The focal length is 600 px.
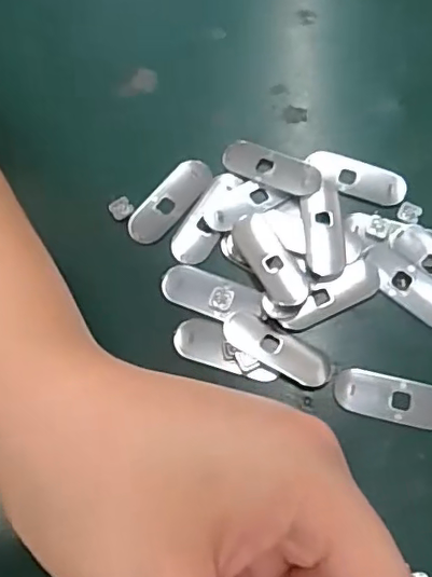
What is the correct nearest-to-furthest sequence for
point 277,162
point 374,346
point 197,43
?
point 374,346, point 277,162, point 197,43

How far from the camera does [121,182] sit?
300mm

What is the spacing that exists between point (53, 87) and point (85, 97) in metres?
0.02

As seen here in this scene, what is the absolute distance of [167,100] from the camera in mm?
314

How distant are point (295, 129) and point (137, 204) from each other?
0.09 meters

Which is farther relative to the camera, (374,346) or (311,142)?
(311,142)

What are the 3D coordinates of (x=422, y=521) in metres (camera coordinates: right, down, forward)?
(0.085, 0.095, 0.240)

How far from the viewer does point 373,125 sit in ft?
0.99

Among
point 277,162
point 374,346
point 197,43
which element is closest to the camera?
point 374,346

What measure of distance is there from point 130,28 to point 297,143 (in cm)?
11.8

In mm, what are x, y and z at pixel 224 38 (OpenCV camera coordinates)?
(5, -136, 329)

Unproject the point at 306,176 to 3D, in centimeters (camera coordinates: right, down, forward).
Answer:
(4.4, -5.4, 28.9)

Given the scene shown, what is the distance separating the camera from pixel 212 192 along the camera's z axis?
294 millimetres

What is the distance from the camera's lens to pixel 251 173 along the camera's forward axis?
0.972 ft

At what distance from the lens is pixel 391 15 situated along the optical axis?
12.69 inches

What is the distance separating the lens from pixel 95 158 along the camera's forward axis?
1.007ft

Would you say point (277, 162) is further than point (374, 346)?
Yes

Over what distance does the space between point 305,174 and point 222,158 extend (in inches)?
1.67

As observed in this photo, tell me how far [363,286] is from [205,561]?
0.17 metres

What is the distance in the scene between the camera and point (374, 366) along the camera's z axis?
26.2 cm

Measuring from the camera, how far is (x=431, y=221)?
0.28 m
